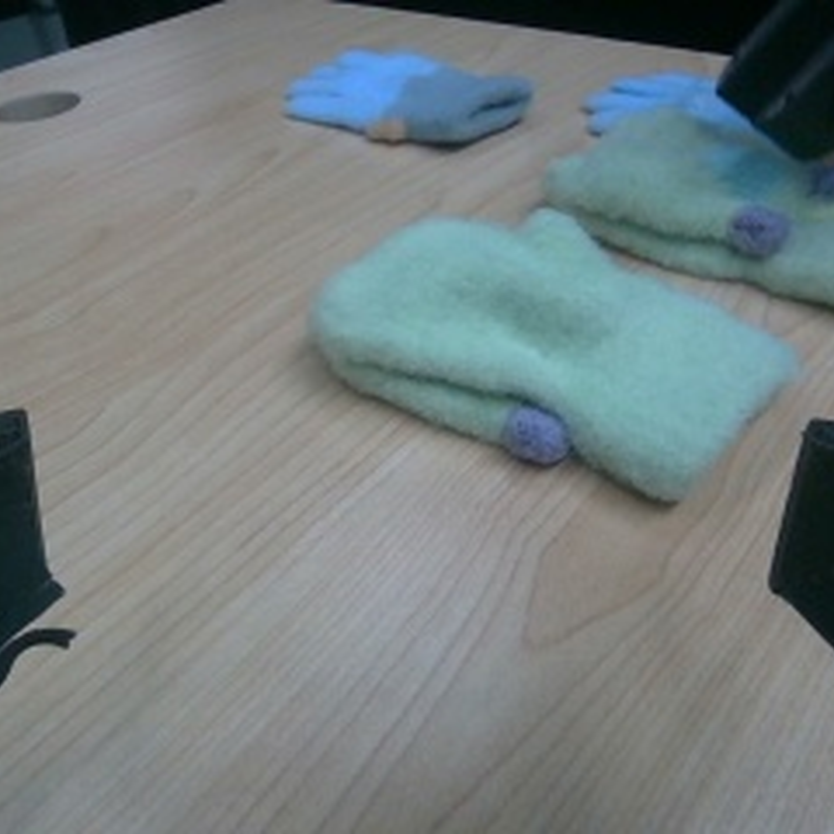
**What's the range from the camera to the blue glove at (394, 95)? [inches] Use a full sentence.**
The depth of the blue glove at (394, 95) is 14.1 in.

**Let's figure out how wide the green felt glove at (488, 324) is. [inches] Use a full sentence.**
Measured across, the green felt glove at (488, 324) comes to 4.1 in.

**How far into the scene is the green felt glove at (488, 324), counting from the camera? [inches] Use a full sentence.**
From where the picture was taken, the green felt glove at (488, 324) is about 7.6 in away.

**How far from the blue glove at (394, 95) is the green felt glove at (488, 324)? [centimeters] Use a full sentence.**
The segment joining the green felt glove at (488, 324) and the blue glove at (394, 95) has a length of 21.0 cm.

